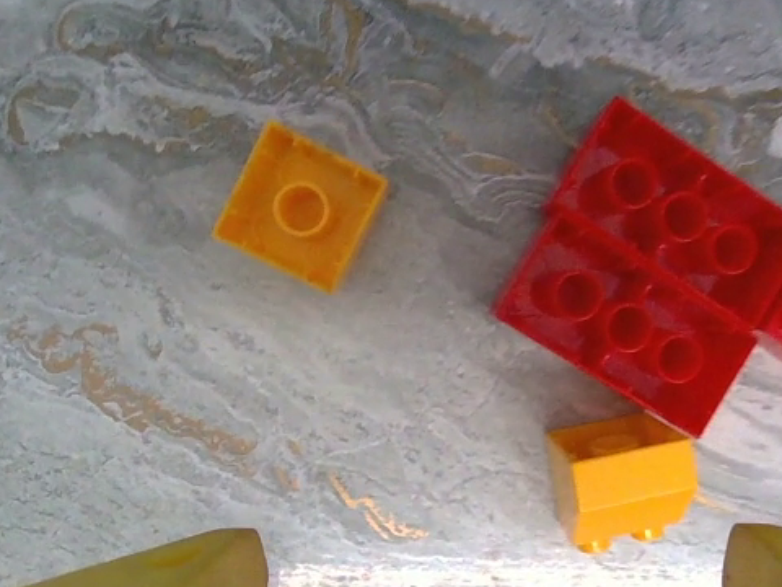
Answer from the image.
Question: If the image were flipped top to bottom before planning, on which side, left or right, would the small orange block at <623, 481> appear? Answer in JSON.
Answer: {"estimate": "right"}

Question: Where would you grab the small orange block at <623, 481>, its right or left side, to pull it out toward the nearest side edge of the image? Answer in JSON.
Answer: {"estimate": "right"}

